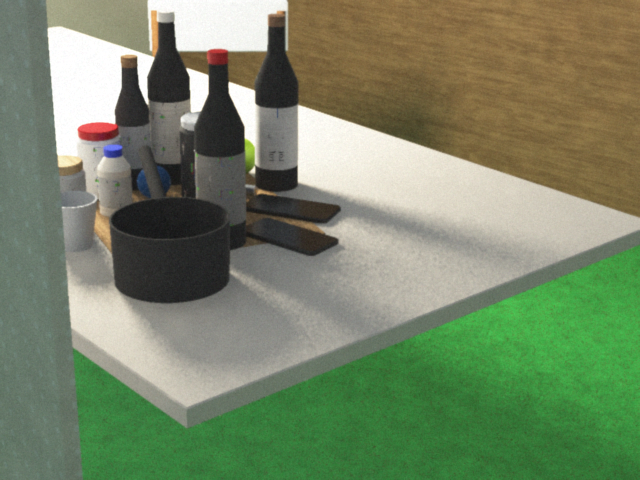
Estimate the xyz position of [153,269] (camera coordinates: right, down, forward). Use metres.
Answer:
(-0.226, 0.040, 1.575)

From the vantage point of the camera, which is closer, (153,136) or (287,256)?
(287,256)

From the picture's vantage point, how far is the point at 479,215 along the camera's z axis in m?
1.927

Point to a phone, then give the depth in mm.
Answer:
[292, 208], 1921 mm

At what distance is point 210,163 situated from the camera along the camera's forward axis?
171.8cm

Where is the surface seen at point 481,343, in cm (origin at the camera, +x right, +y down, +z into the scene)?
(45.7, 29.3, 327.6)

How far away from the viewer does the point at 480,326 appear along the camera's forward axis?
3.376m

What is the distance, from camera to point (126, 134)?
197.9 cm

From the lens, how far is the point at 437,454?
8.992 feet

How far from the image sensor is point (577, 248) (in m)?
1.798

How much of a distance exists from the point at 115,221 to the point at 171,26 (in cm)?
46.0

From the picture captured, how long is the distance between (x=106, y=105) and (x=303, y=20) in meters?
2.366

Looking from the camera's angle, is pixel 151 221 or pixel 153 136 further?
pixel 153 136

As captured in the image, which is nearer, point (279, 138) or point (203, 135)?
point (203, 135)

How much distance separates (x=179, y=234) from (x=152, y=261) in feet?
0.543

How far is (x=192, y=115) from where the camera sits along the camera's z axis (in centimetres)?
192.0

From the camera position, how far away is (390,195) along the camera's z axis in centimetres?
201.3

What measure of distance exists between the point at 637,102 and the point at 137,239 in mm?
2680
